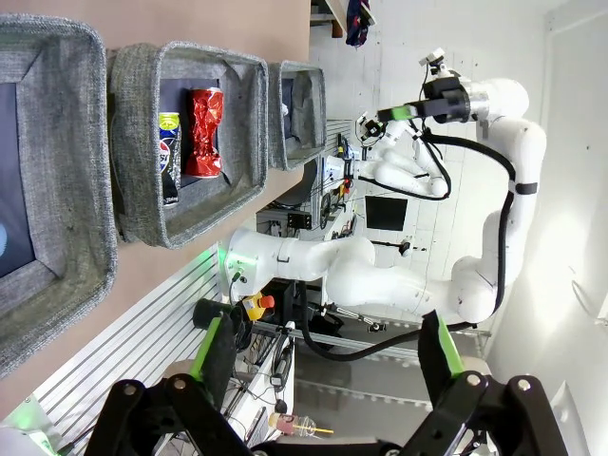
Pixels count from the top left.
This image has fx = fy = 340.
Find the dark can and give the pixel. x=169, y=158
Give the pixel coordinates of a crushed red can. x=201, y=133
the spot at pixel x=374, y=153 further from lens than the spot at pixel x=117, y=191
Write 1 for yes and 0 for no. 1
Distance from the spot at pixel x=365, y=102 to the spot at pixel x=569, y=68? 6.8 ft.
